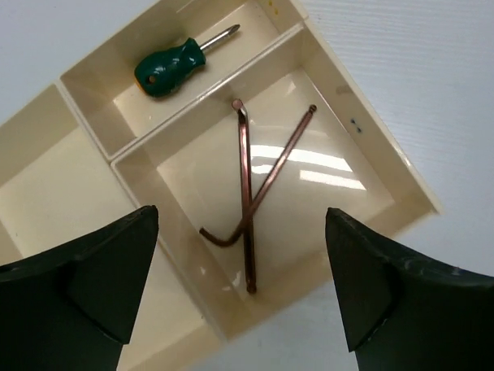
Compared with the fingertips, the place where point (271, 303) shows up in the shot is lower.
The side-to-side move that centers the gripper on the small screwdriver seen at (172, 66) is 0.06 m left.
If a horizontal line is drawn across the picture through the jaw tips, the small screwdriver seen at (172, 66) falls above it.
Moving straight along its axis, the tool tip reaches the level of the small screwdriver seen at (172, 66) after 0.15 m.
